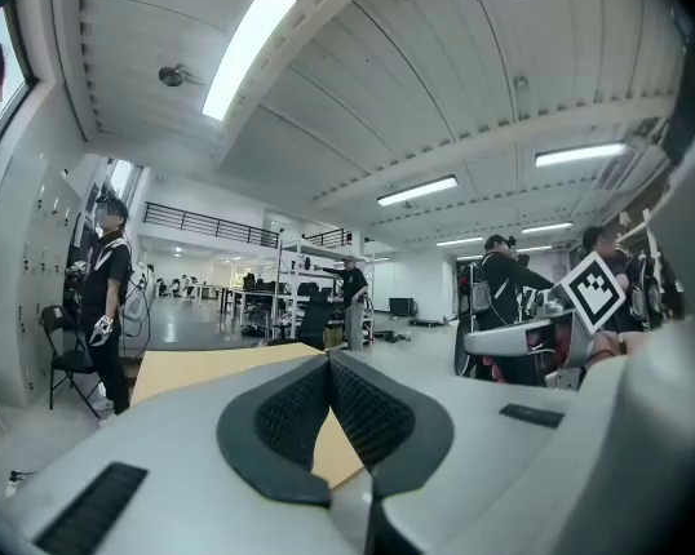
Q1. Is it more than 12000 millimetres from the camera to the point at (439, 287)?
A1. nope

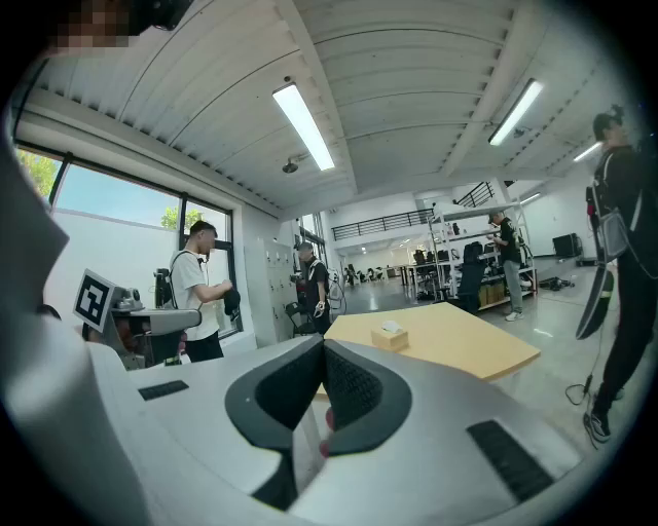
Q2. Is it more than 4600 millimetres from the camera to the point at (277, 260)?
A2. nope

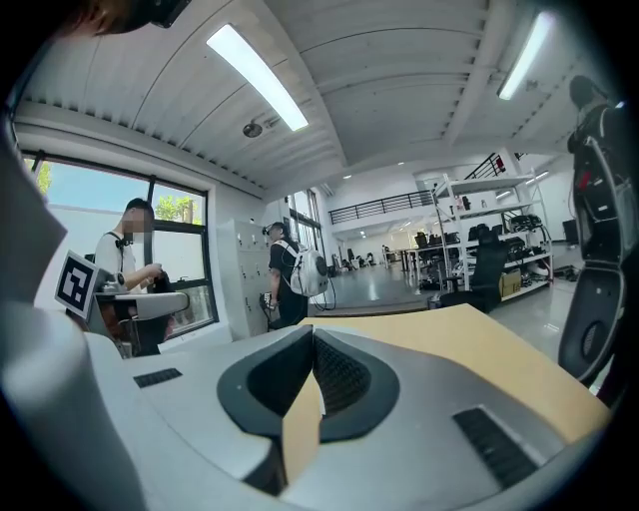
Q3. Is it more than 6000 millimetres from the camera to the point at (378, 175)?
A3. nope

